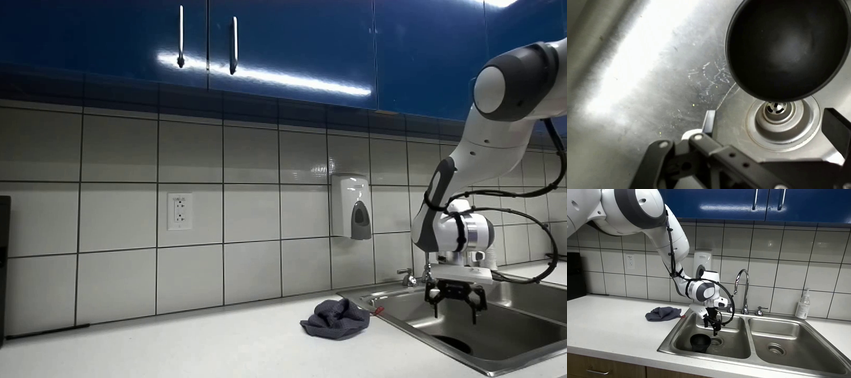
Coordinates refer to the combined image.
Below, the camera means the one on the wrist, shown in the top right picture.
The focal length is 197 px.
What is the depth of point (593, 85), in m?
0.256
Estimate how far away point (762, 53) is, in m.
0.234
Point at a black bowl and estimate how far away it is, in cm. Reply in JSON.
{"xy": [790, 45], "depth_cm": 23.3}
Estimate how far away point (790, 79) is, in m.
0.231
